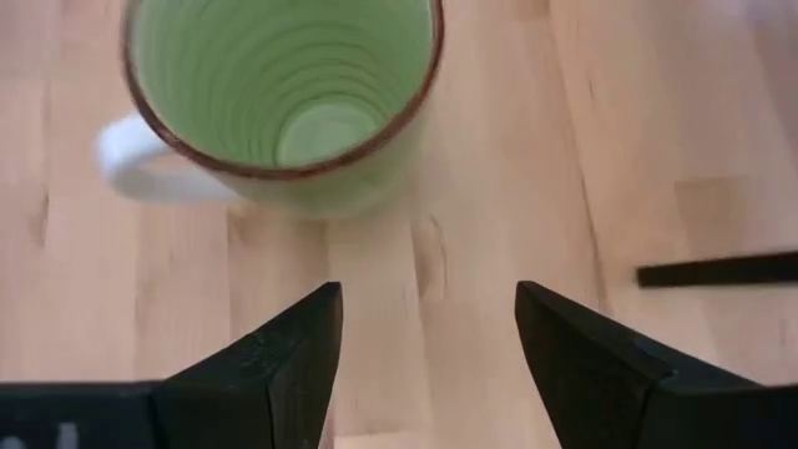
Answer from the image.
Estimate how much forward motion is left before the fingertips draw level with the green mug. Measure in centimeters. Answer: 9.9
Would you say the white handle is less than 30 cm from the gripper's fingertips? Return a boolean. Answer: True
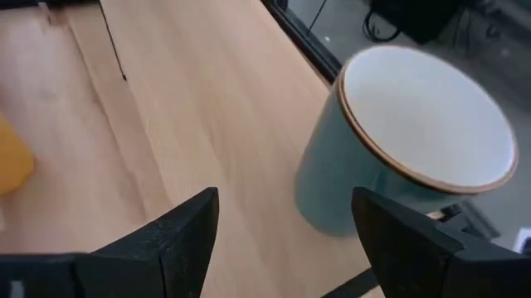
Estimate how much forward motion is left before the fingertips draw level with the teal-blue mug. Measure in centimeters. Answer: 2.0
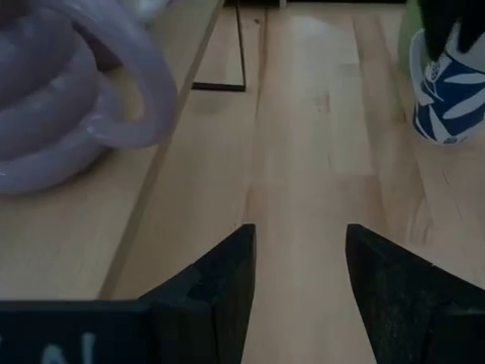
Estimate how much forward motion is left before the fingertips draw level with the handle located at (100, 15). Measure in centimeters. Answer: 2.4
